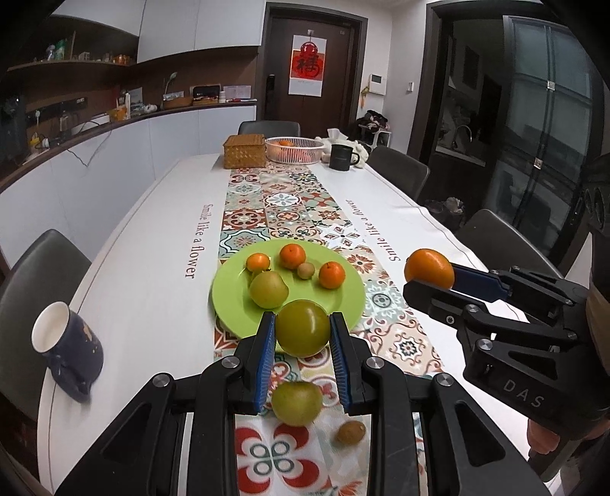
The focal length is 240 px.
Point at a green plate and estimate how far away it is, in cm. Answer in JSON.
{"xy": [238, 312], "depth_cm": 29.1}
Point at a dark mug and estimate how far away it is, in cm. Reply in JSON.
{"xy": [342, 153], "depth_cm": 82.7}
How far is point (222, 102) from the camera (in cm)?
149.3
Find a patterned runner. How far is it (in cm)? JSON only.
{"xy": [276, 200], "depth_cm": 59.3}
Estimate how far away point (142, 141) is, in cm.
125.9
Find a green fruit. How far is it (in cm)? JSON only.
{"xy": [301, 322], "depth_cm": 11.1}
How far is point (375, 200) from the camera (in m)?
0.654
